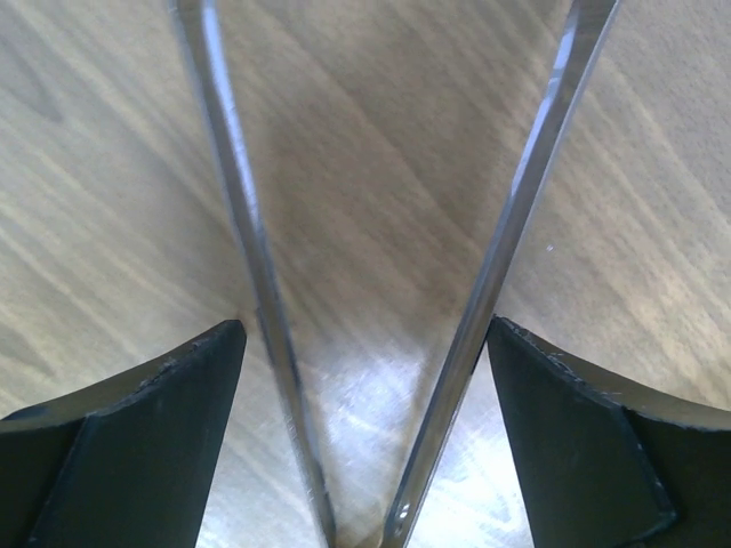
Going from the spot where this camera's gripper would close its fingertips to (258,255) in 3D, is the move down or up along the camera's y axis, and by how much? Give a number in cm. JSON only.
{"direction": "up", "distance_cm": 2.5}

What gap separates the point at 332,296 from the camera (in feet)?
0.499

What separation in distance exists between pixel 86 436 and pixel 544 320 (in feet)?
0.451

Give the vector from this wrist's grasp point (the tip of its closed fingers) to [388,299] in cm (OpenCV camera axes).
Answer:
(0.8, -1.0, 0.3)

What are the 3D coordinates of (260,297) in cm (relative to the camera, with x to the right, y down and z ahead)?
(-3.7, 0.7, 15.1)

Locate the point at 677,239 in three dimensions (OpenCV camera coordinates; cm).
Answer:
(10.4, -1.3, 14.9)

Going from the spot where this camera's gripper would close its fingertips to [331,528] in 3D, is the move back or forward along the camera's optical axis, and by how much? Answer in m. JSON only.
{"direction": "forward", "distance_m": 0.031}

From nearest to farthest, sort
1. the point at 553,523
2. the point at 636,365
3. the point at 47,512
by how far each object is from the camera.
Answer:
the point at 47,512 < the point at 553,523 < the point at 636,365

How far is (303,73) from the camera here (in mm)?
132

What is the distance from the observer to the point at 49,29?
127 mm

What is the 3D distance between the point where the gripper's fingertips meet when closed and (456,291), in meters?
0.034

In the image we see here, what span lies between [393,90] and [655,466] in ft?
0.376

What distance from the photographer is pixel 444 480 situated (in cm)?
17.5

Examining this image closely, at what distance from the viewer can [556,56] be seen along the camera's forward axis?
133 millimetres

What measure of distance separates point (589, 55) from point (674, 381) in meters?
0.120

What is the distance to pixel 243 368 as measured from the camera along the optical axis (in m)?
0.159

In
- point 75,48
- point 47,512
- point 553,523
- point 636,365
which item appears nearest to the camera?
point 47,512

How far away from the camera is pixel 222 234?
0.476ft

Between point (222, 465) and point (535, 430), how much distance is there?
0.120 meters

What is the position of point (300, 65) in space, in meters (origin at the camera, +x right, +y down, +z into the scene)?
(-0.020, -0.063, 0.132)

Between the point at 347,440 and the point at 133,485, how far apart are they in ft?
0.315

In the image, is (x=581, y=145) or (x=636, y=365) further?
(x=636, y=365)

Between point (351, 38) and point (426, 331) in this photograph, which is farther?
point (426, 331)

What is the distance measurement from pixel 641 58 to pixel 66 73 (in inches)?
6.75

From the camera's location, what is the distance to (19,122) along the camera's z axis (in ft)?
0.439

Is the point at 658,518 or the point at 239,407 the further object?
the point at 239,407

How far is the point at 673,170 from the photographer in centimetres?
14.3
